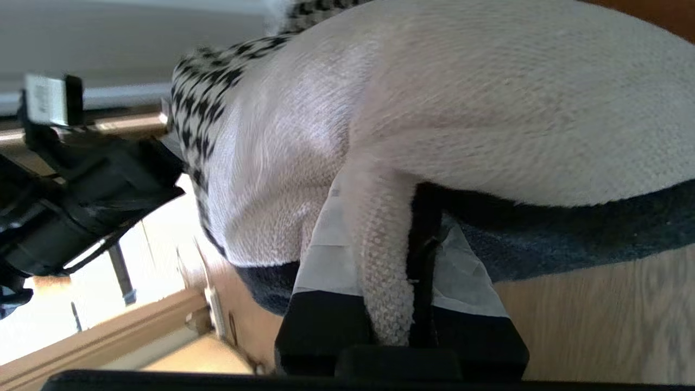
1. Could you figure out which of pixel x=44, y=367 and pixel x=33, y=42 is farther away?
Looking at pixel x=44, y=367 and pixel x=33, y=42, the one further back is pixel x=44, y=367.
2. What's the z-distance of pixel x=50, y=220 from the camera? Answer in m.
The scene depth at pixel x=50, y=220 is 0.297 meters.
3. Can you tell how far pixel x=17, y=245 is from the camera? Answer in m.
Relative to the camera, pixel x=17, y=245 sits at a depth of 0.293 meters.
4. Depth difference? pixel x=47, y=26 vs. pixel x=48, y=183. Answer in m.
Measured from the camera, pixel x=47, y=26 sits behind pixel x=48, y=183 by 0.090 meters.
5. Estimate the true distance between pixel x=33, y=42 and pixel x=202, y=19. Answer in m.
Pixel x=202, y=19 lies at a distance from pixel x=33, y=42 of about 0.192 meters.
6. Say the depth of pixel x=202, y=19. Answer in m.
The range from the camera to pixel x=202, y=19 is 0.488 meters.
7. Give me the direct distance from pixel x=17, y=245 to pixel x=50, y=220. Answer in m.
The distance of pixel x=17, y=245 from pixel x=50, y=220 is about 0.032 meters.
